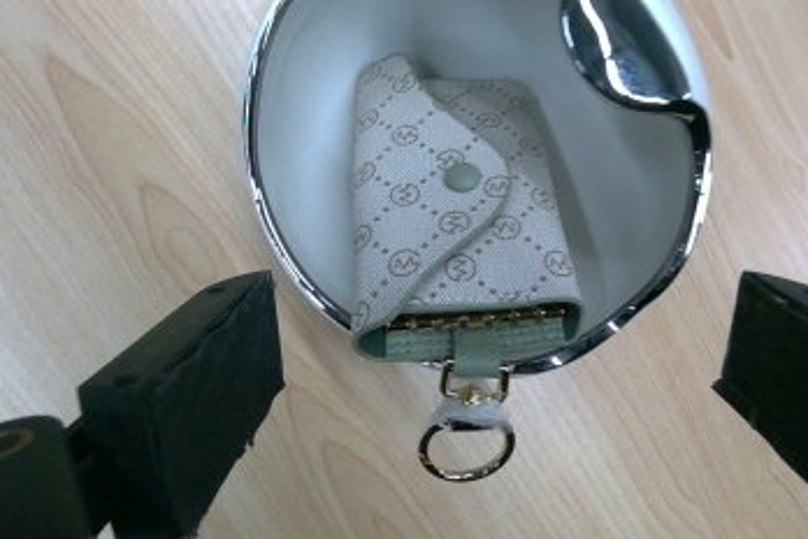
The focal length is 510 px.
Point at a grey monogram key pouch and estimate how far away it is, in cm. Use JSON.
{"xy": [467, 289], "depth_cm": 13.4}
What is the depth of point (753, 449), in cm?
26.7
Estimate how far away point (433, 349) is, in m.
0.144
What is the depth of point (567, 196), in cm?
17.2
